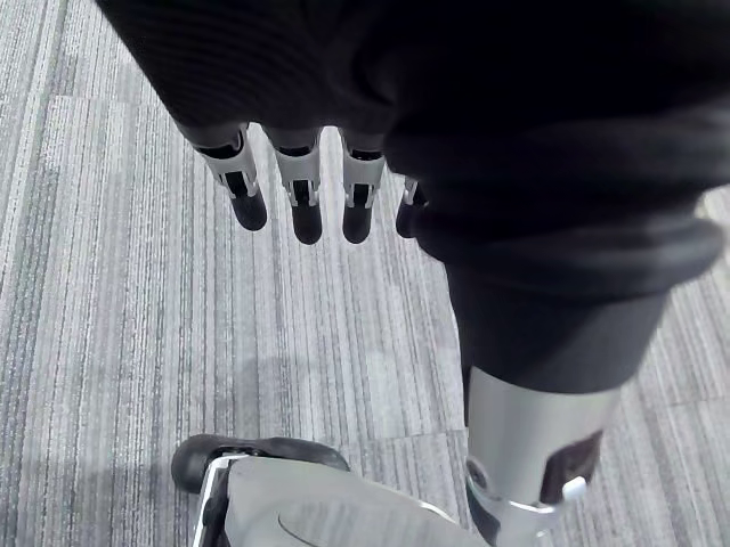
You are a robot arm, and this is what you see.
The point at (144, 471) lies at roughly 0.37 metres from the camera.
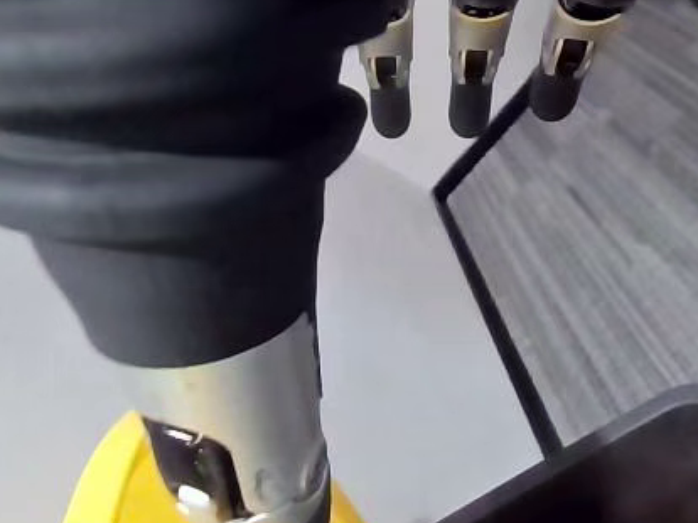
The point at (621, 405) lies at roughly 0.67 metres from the camera.
